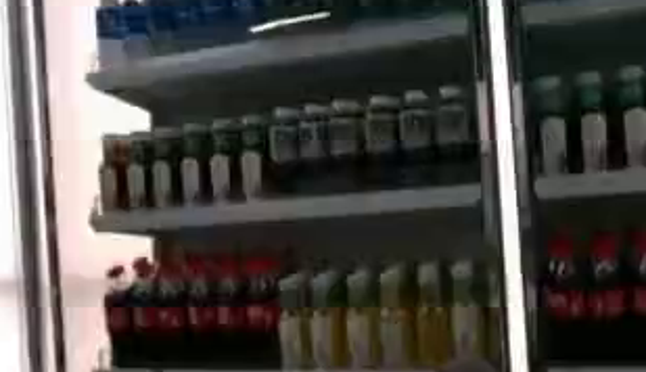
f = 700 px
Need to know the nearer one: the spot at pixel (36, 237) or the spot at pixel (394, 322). spot at pixel (394, 322)
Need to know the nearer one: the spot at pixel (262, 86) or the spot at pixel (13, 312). spot at pixel (262, 86)
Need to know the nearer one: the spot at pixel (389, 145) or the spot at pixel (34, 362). spot at pixel (389, 145)
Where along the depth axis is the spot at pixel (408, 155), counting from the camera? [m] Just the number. 1.45
